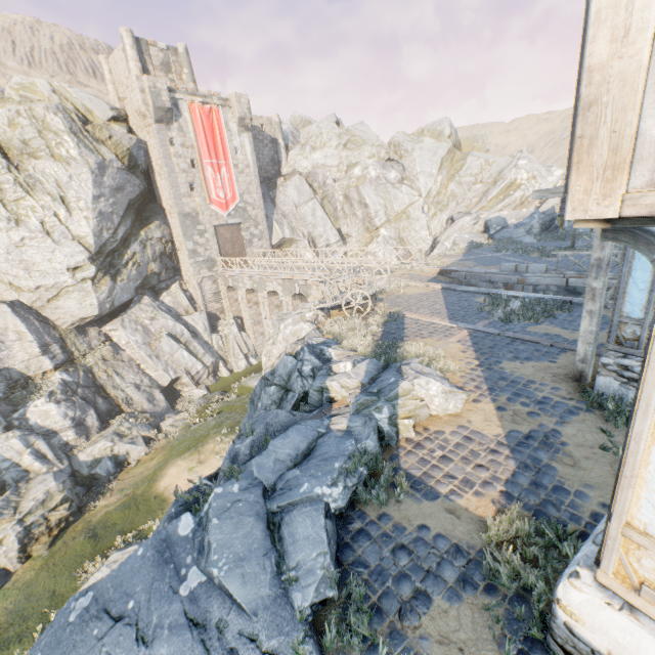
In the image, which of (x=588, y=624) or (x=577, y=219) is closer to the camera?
(x=577, y=219)

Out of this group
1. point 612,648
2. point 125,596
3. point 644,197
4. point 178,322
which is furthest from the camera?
point 178,322

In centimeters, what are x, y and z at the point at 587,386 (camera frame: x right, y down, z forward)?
(566, 128, 712)

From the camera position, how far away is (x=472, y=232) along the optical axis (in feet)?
96.7

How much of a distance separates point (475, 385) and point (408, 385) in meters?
1.88

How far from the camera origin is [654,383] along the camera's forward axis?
212 centimetres

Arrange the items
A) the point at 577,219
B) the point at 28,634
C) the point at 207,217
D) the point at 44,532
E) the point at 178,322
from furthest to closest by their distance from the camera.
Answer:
1. the point at 207,217
2. the point at 178,322
3. the point at 44,532
4. the point at 28,634
5. the point at 577,219

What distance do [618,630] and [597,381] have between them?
5.36 m

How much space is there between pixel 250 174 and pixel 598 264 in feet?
103

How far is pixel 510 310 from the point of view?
39.1 feet

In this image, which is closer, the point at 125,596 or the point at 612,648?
the point at 612,648

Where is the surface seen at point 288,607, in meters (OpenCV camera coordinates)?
(-0.44, 3.11, 3.64)

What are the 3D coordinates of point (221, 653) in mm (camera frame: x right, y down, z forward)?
(-1059, 3260, 3275)

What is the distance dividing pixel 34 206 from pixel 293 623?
2781 centimetres

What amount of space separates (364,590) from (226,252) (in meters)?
30.8

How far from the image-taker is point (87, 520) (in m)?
15.9

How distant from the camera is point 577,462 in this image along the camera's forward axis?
17.2 ft

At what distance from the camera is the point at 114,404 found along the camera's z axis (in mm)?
21875

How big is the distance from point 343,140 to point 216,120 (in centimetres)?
1644

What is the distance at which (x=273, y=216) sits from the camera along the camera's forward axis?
3547 centimetres

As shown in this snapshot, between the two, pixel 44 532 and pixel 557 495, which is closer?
pixel 557 495

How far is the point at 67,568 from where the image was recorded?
528 inches

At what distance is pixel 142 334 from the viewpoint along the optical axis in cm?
2509
